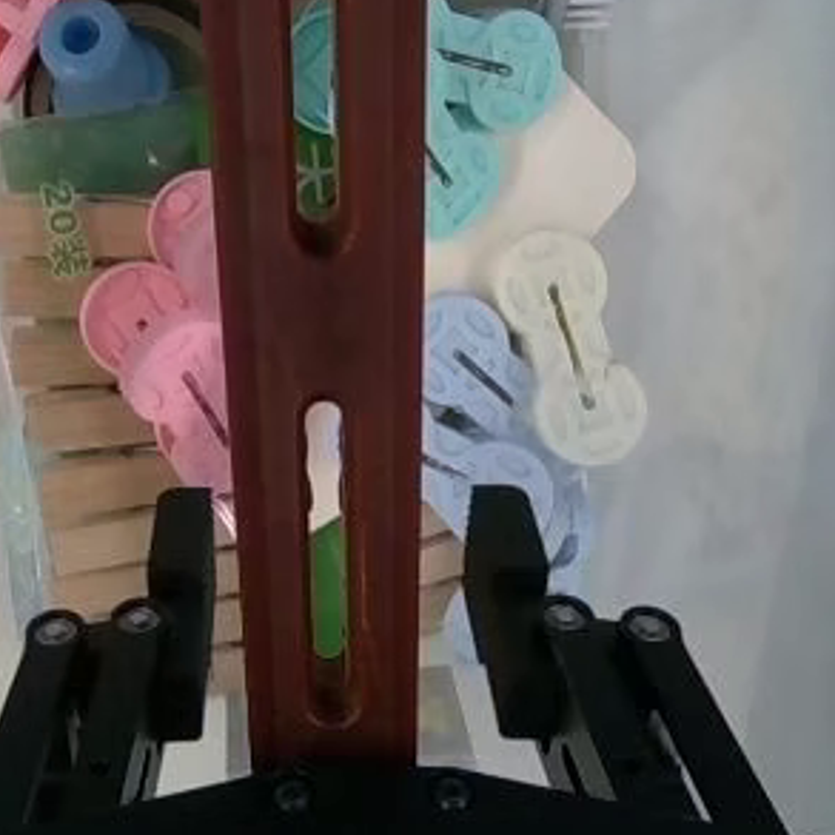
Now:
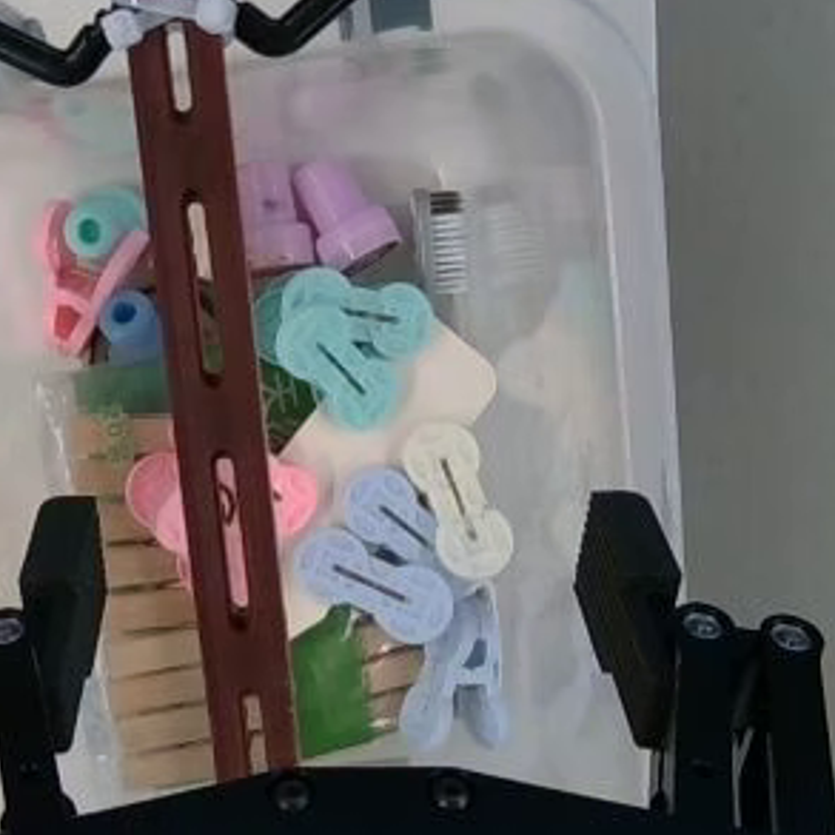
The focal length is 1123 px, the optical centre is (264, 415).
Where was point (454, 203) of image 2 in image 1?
out of view
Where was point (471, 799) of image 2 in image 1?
on the gripper
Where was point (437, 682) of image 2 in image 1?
hidden
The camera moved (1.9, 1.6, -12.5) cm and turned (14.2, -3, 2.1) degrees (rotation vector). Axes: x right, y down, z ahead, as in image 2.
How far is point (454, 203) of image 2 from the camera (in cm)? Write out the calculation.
Same point in image 1: out of view, so can't triangulate
Depth by eye ~ 38.0 cm
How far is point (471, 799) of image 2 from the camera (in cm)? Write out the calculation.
Same point in image 1: it moves with the camera, so can't triangulate
Depth by eye ~ 12.1 cm
